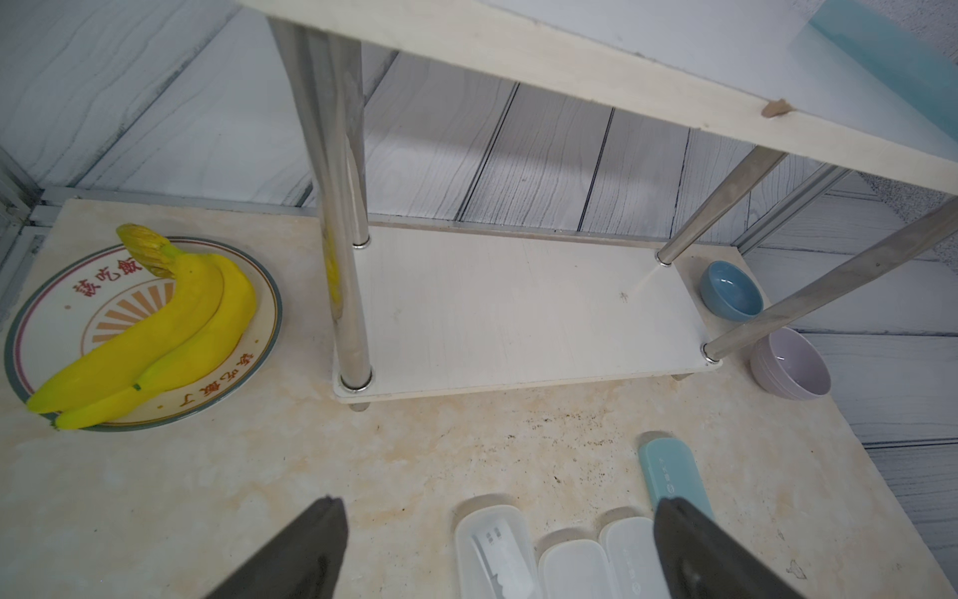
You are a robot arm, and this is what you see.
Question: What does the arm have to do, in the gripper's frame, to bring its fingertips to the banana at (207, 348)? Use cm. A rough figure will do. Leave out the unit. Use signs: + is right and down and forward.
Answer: [-25, 7, 19]

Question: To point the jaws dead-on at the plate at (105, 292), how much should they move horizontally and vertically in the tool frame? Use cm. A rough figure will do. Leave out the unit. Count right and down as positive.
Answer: [-38, 4]

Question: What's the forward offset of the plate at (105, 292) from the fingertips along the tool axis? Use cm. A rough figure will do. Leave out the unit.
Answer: 24

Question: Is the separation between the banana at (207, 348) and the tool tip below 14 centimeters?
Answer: no

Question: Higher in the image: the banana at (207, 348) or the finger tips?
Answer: the banana at (207, 348)

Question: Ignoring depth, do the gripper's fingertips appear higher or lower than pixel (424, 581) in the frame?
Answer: higher

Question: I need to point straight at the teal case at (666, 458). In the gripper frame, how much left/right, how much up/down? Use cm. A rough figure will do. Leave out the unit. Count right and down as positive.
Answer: [22, 25]

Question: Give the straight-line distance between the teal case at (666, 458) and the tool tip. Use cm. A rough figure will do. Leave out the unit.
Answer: 41

